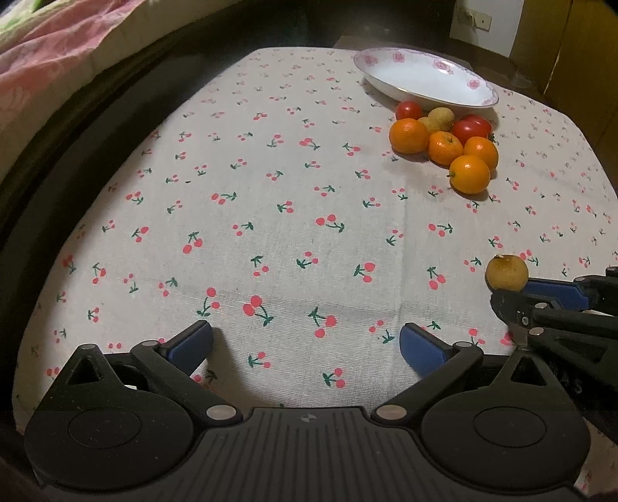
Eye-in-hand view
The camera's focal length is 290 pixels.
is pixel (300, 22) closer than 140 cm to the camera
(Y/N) Y.
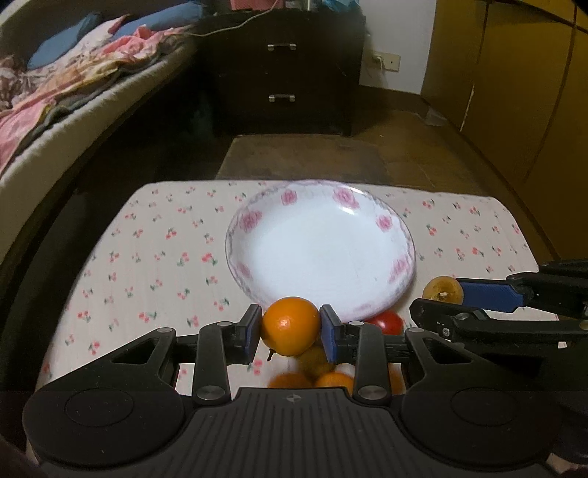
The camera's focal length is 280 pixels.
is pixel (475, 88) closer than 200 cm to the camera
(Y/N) Y.
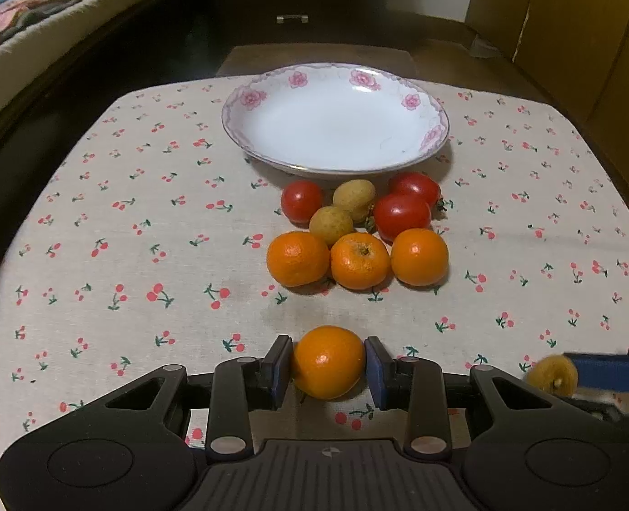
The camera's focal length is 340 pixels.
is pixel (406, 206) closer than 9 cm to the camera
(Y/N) N.
